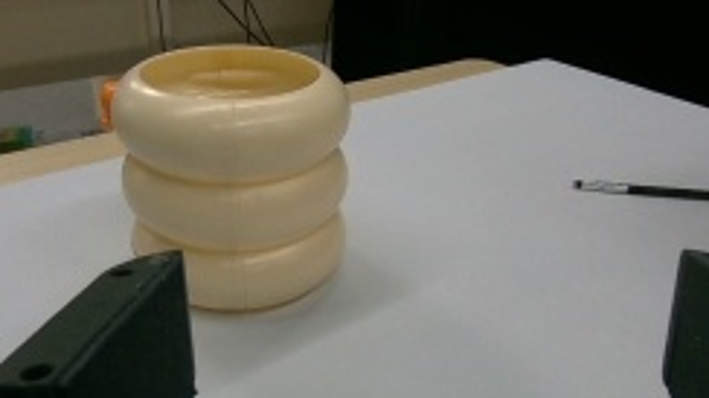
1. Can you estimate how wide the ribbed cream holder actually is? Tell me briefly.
About 0.097 m across.
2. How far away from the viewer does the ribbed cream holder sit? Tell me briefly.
Somewhere near 0.241 m.
